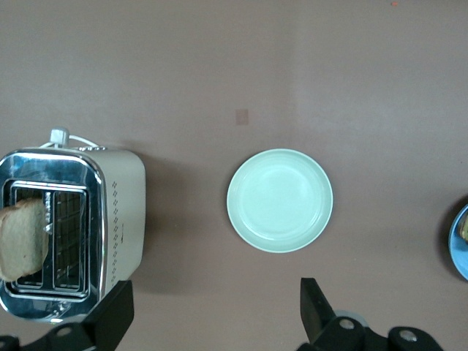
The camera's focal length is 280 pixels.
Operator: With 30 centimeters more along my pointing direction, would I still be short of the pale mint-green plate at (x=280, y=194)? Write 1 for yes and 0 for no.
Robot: 1
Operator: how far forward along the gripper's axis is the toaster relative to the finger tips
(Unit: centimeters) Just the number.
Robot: 21.2
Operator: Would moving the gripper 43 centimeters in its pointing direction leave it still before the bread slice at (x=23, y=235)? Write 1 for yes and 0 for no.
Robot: 0
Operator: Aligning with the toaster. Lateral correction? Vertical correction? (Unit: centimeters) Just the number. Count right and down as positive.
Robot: -18.3, -3.4
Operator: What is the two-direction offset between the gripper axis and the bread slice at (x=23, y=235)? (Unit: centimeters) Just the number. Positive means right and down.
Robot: -27.1, 3.1
